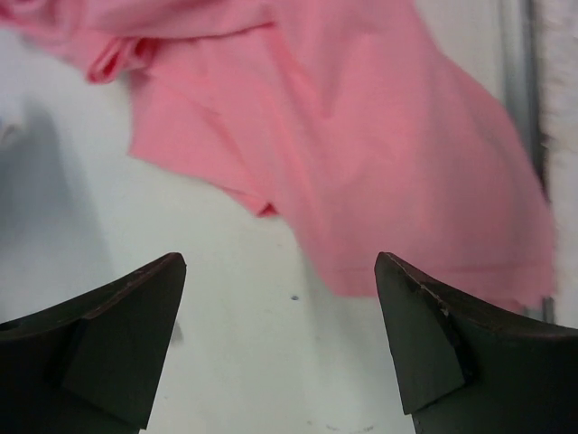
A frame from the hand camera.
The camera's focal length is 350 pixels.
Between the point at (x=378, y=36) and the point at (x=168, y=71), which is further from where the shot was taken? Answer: The point at (x=168, y=71)
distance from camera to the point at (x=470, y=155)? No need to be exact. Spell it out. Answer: Twenty-three centimetres
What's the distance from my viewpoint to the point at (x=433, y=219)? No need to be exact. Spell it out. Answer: Twenty-five centimetres
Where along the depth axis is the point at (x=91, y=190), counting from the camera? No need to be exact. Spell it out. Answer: Thirty-two centimetres
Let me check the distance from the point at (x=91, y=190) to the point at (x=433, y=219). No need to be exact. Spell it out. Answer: Twenty-nine centimetres
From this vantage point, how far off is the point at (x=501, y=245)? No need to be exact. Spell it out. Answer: Twenty-four centimetres
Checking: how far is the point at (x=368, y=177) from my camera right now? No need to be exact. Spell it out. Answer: Twenty-five centimetres
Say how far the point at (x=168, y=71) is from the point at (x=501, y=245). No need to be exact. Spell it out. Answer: Twenty-seven centimetres
